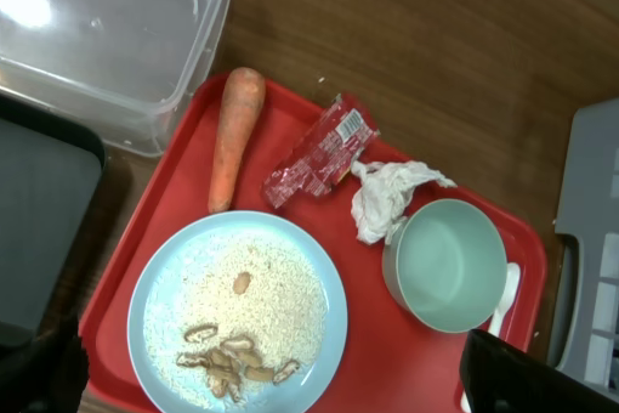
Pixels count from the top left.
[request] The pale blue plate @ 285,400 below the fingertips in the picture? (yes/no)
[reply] yes
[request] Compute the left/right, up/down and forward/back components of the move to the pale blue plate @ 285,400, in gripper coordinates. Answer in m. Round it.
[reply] right: 0.01 metres, down: 0.22 metres, forward: 0.16 metres
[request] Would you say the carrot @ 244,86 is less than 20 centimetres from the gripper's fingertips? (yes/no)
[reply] no
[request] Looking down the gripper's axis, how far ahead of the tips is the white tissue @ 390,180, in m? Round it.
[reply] 0.27 metres
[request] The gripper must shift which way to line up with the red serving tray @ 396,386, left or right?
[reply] right
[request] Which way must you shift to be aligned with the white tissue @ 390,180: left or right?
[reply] right
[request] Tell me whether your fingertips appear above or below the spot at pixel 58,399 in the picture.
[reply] above
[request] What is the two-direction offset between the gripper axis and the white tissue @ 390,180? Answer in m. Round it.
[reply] right: 0.11 metres, down: 0.06 metres
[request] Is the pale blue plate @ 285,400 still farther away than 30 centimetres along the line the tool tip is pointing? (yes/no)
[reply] no
